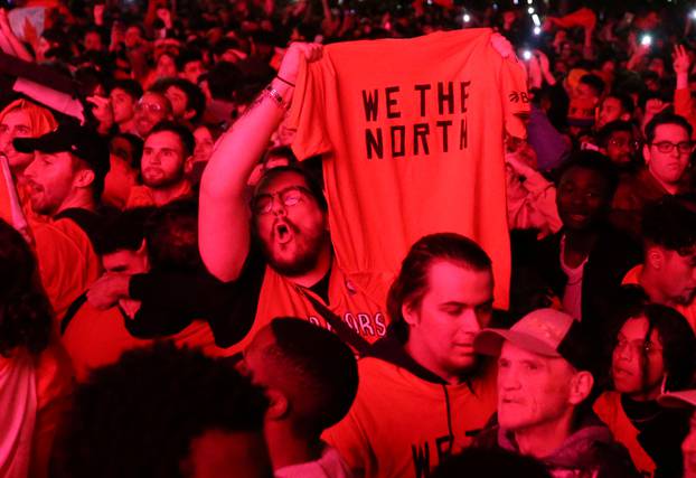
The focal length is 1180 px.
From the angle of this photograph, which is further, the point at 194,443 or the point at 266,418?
the point at 266,418

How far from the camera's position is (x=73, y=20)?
1539 centimetres

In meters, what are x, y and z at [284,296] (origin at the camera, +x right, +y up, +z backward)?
(-0.23, -0.21, -4.27)

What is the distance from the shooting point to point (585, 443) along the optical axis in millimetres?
3264

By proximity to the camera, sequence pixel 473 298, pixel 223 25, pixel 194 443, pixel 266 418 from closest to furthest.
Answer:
pixel 194 443, pixel 266 418, pixel 473 298, pixel 223 25

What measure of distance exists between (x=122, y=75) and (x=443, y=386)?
7998 mm

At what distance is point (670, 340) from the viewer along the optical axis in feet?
13.2

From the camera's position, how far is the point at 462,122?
4.72 m

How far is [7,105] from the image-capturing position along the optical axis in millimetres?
6098

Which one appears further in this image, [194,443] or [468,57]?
[468,57]

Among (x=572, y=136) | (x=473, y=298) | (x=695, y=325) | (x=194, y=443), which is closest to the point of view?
(x=194, y=443)

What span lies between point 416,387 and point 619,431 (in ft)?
2.29

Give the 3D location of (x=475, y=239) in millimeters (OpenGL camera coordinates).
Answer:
(510, 0, -4719)

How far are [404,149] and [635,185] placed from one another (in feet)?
7.29

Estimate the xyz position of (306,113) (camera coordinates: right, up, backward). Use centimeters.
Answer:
(-16, 48, -450)

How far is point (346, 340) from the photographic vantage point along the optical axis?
165 inches

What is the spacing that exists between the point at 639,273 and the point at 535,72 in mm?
5374

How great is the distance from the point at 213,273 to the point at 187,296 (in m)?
0.13

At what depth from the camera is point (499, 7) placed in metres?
20.1

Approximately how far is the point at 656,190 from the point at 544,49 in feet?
33.5

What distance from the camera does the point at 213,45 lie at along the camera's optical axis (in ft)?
43.8

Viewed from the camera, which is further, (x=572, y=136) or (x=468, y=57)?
(x=572, y=136)

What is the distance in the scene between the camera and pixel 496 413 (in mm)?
3676
